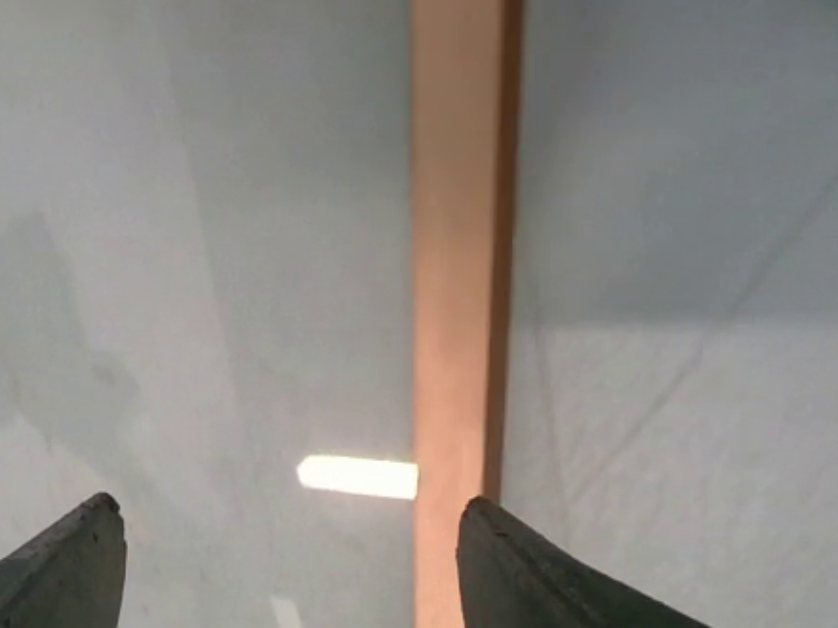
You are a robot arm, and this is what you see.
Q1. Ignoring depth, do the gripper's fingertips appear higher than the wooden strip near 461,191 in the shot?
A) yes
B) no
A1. B

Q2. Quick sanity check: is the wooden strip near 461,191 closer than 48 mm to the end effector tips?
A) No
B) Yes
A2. A

